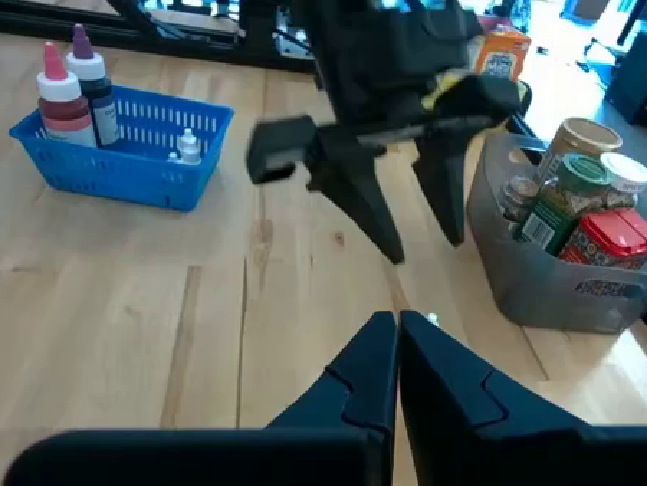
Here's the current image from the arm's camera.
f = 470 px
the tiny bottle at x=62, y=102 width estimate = 3 cm
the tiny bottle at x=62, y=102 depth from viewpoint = 36 cm
